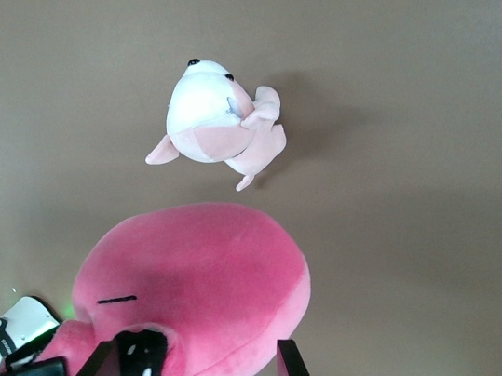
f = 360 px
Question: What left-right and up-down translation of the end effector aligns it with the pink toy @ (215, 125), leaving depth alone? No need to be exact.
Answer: right: 1 centimeter / up: 14 centimeters

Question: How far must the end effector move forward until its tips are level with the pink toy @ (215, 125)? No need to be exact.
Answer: ~24 centimeters

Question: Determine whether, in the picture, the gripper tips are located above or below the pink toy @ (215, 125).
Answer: below

